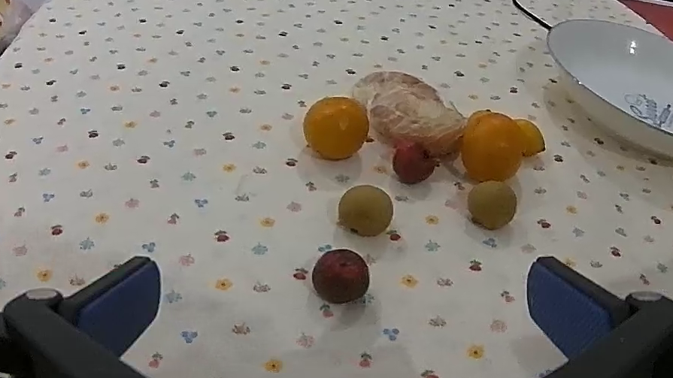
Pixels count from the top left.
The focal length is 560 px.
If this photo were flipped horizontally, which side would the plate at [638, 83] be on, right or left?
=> left
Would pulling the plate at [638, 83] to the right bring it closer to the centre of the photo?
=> no
